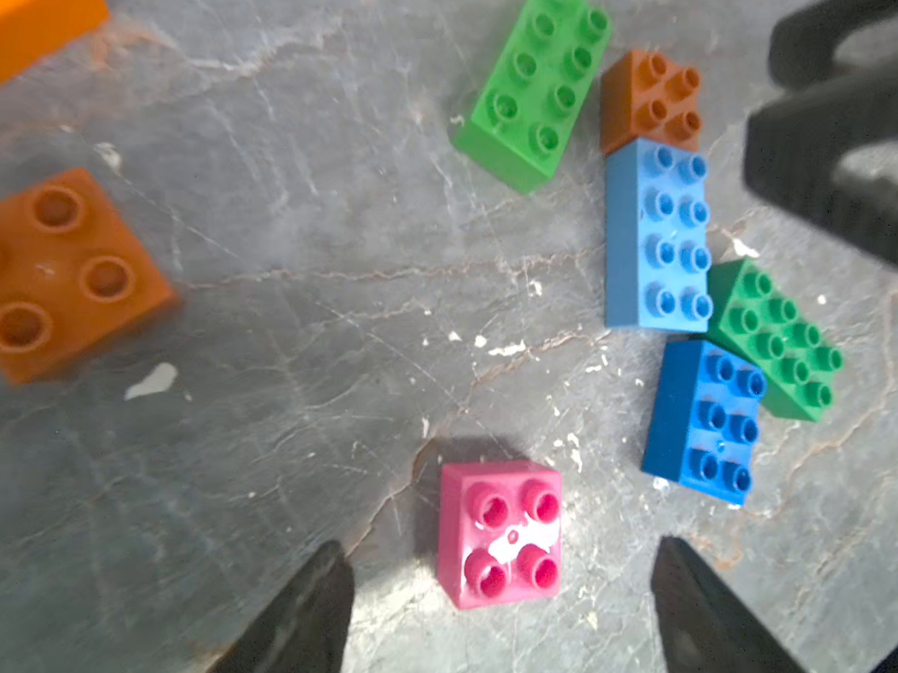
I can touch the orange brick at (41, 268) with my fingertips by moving 0.094 m to the left, 0.046 m up and 0.027 m forward.
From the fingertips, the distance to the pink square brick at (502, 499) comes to 0.036 m.
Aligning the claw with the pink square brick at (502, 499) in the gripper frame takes 0.001 m to the right and 0.021 m down.
